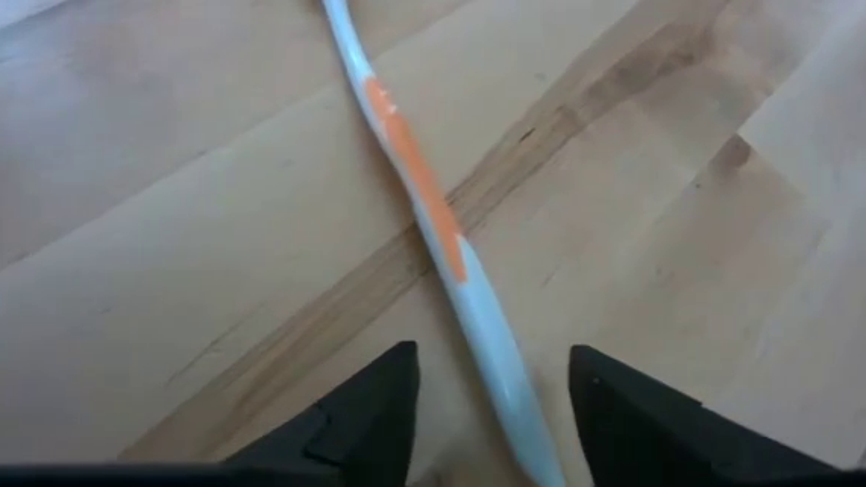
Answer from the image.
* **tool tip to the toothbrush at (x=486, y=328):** 12 mm
